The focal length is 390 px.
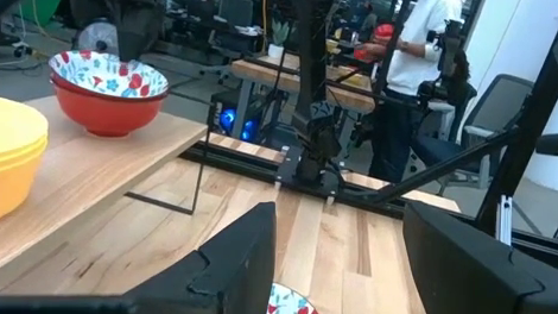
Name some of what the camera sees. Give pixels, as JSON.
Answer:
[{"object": "person", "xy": [419, 49]}]

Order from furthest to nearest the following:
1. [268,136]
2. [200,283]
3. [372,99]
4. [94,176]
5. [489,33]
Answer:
[489,33]
[268,136]
[372,99]
[94,176]
[200,283]

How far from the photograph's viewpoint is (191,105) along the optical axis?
3798mm

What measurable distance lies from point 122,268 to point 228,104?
2.350 meters

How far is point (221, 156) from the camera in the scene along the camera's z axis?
809 millimetres

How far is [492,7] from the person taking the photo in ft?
10.644

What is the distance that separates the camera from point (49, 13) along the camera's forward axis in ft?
16.379

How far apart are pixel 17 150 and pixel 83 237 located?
289 mm

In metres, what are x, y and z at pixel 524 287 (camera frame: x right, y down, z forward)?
(0.039, 0.021, 0.058)

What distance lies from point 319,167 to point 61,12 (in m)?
5.477

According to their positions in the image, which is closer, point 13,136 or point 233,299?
point 233,299

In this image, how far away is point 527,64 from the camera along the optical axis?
10.670ft

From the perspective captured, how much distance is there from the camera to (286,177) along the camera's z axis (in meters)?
0.766

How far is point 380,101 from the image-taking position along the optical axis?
2.030 m

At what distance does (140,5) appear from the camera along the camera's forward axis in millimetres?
450

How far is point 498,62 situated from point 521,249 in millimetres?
3161

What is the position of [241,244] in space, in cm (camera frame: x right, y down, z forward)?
(-0.7, 1.7, 7.8)

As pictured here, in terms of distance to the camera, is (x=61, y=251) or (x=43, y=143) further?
(x=61, y=251)
